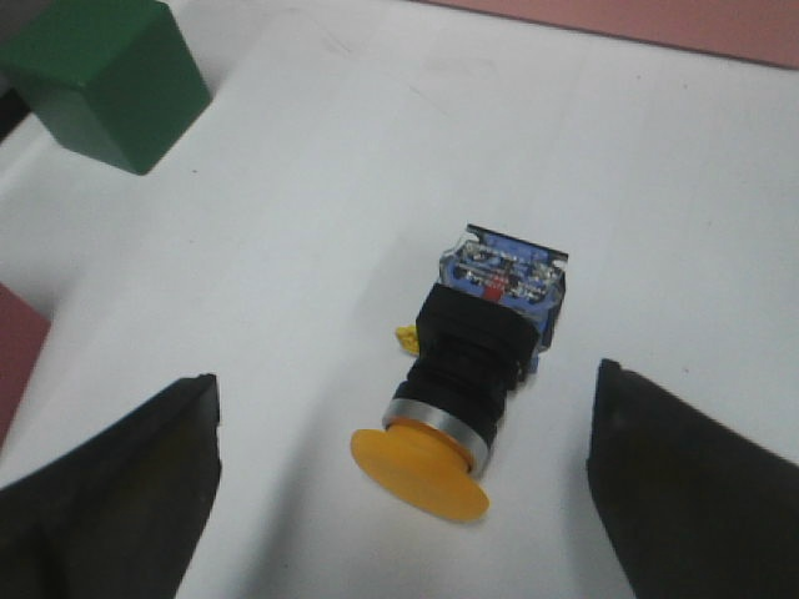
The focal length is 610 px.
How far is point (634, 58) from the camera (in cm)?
26.1
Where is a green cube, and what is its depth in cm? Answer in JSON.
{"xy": [104, 69], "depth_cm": 22.1}
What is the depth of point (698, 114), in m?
0.241
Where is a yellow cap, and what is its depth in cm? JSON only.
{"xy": [412, 458], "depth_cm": 15.0}
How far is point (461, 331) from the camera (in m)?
0.168
